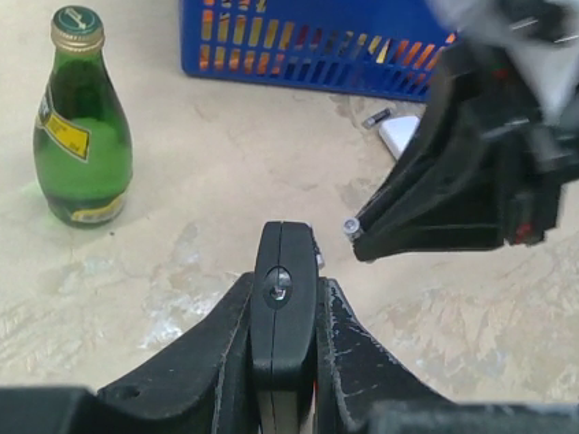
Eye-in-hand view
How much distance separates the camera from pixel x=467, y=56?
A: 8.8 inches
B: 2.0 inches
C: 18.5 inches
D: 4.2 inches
A

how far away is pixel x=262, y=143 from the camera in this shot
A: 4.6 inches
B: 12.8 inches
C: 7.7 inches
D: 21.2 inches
D

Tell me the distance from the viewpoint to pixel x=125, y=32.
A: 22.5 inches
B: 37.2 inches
A

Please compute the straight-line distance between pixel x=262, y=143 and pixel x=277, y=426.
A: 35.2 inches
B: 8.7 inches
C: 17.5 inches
C

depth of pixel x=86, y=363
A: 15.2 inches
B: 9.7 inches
A

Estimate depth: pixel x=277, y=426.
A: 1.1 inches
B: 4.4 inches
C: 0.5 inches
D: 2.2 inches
B

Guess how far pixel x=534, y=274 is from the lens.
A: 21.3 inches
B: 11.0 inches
A

